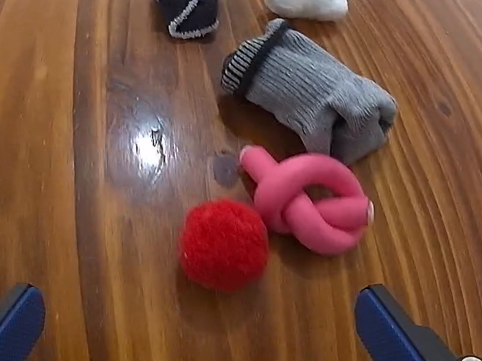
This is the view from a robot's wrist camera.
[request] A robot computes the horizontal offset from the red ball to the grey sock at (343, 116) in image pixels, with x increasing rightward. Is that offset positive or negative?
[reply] Positive
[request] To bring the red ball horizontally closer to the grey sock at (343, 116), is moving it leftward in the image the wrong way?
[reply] Yes
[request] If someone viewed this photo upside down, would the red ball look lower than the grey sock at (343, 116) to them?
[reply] No
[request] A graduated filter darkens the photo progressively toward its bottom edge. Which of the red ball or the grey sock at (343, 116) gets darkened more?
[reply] The red ball
